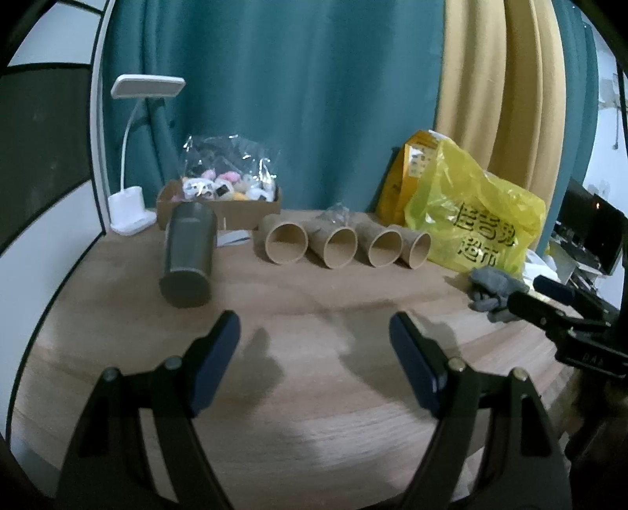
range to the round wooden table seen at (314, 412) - 19.5cm
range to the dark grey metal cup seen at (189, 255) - 26.2cm
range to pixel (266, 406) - 19.4cm
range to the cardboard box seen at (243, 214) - 44.5cm
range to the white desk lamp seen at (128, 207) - 38.8cm
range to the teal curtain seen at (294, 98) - 45.0cm
